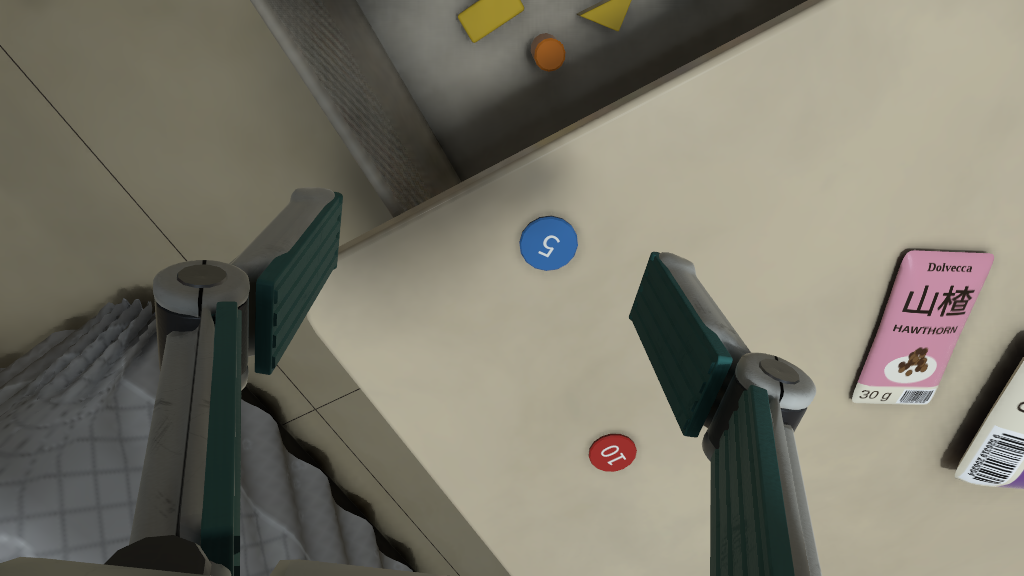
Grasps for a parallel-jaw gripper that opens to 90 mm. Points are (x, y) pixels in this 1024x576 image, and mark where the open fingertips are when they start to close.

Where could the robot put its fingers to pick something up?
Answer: [[858, 332], [969, 333]]

